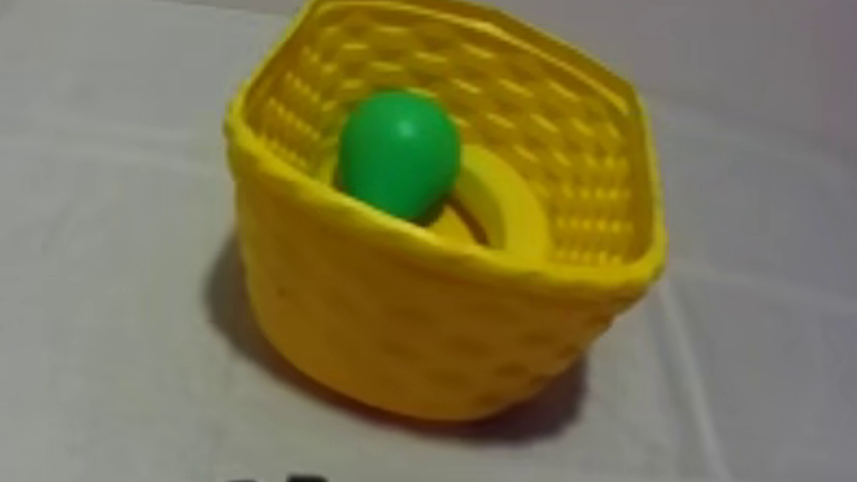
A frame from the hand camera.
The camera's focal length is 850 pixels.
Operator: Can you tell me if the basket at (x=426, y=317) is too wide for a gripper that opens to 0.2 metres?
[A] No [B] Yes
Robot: A
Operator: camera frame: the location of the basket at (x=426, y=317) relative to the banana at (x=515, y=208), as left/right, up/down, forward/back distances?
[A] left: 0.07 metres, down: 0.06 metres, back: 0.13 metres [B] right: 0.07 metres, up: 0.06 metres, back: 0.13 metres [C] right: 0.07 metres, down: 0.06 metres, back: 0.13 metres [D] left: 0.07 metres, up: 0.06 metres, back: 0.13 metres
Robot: A
